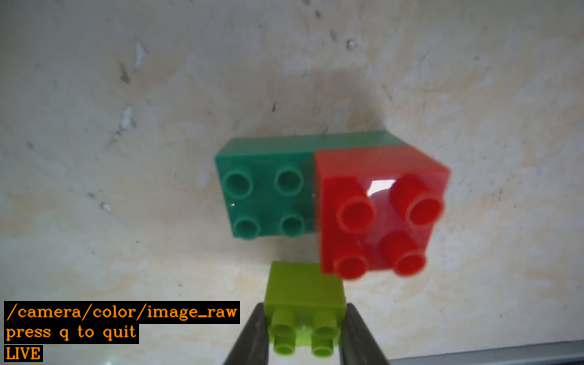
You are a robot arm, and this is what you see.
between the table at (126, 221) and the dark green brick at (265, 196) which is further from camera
table

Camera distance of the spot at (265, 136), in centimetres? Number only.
8

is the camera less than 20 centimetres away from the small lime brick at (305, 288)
Yes

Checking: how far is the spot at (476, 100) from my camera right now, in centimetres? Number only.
7

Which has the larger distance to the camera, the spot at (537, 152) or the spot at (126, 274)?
spot at (126, 274)

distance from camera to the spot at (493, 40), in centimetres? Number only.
7

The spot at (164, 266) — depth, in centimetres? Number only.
11

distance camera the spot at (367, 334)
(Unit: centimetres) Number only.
7

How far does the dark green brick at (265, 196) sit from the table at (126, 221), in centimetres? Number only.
7

